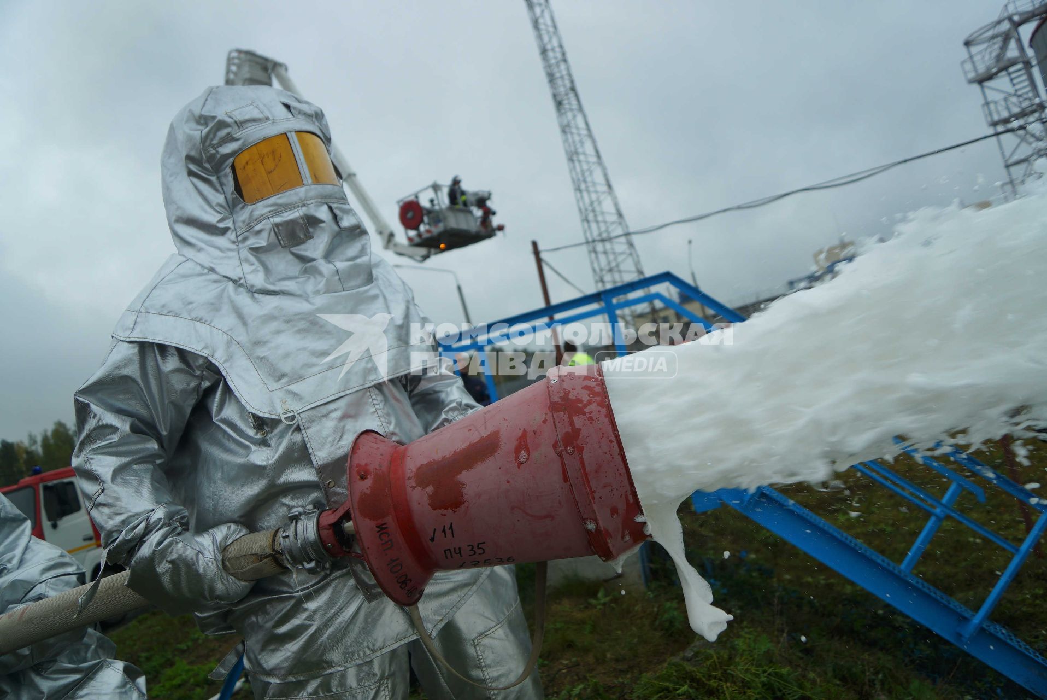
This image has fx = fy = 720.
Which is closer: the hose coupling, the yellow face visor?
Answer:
hose coupling
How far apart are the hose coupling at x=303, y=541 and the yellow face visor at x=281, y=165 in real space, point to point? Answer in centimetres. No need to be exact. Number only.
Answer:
66
